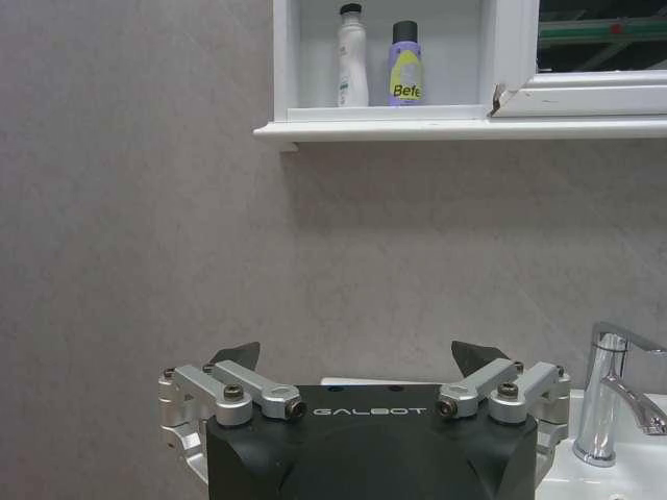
1. What is the direct line distance between point (313, 233) and point (288, 245)? Give it in centimetres. Leave out the unit.
4.6
2. how far away is point (475, 90) from the camera in this shot
Give it in centimetres. Leave out the unit.
60.2
3. Work out how far point (288, 245) is from the camera's viewpoint. Give it in centimetres. Leave out the unit.
66.6
4. How far does the camera sit from point (313, 233)? Give it in centimetres. Leave out the unit.
65.8
5. How far is point (190, 205) from me, looking through this camera? Give it in centimetres. Leave out the unit.
68.1
6. From this vantage point, how far off is point (443, 291)? Give it in centimetres. Leave out the unit.
63.9
